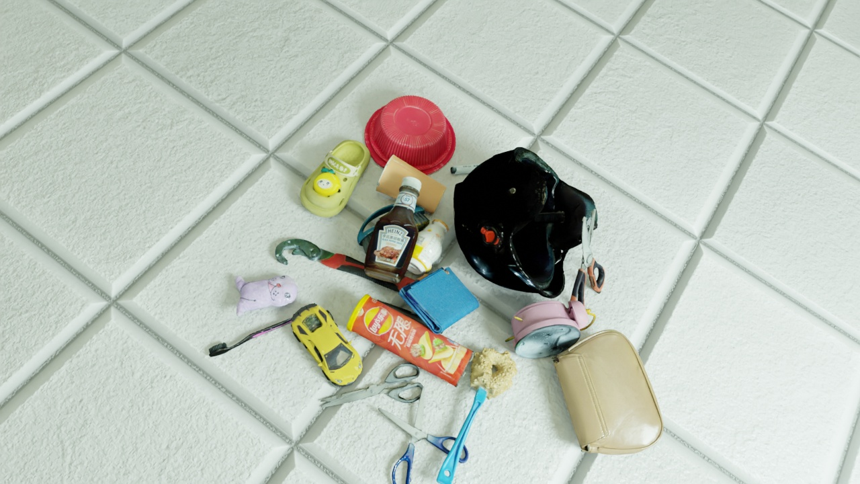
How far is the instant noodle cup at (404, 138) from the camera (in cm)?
126.4
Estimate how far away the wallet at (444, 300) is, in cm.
109.5
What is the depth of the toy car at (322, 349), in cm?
105.3
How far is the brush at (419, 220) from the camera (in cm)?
116.4
